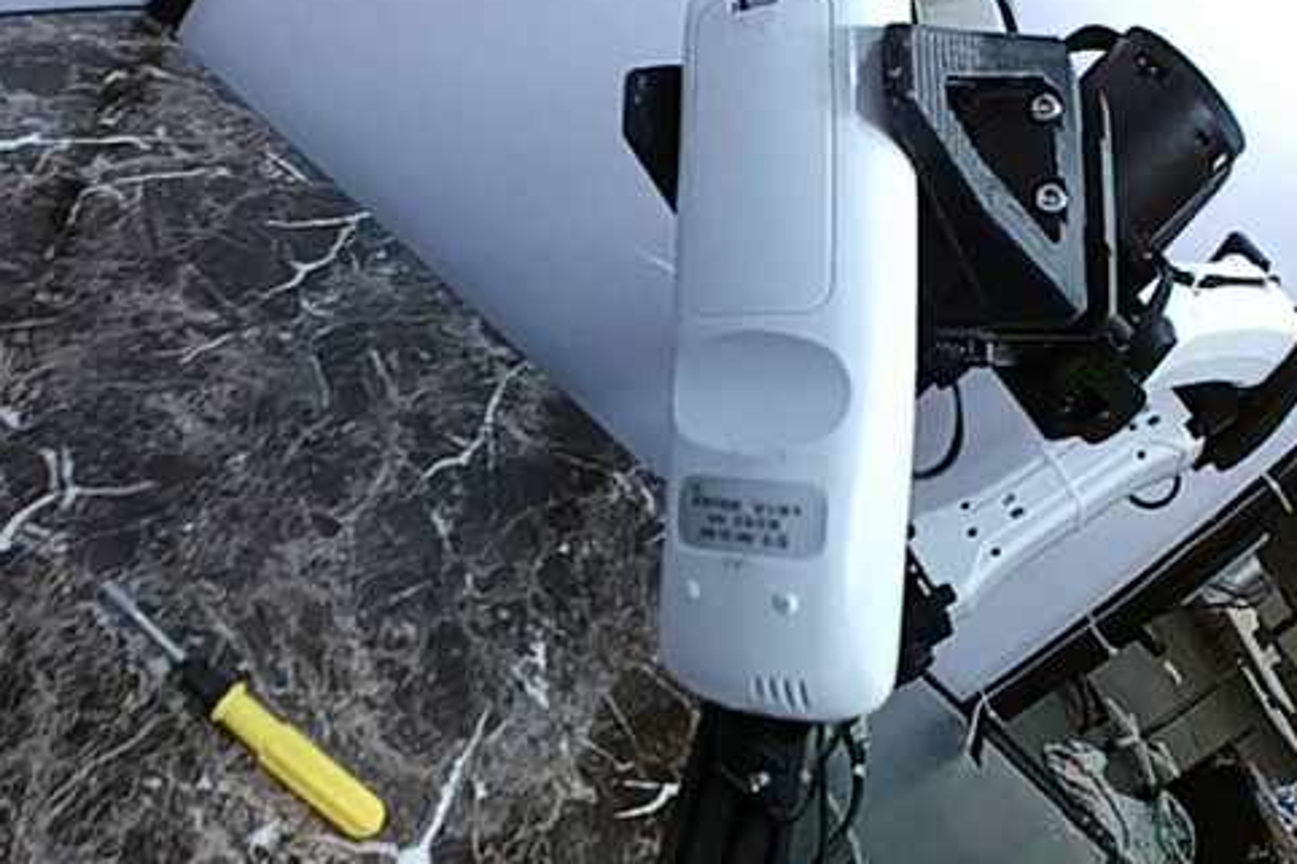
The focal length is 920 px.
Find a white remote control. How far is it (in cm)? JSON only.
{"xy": [792, 386], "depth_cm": 14.9}
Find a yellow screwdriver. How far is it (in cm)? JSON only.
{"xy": [286, 752], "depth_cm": 33.7}
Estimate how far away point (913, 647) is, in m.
0.510
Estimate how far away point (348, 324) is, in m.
0.583
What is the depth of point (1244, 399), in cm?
45.7
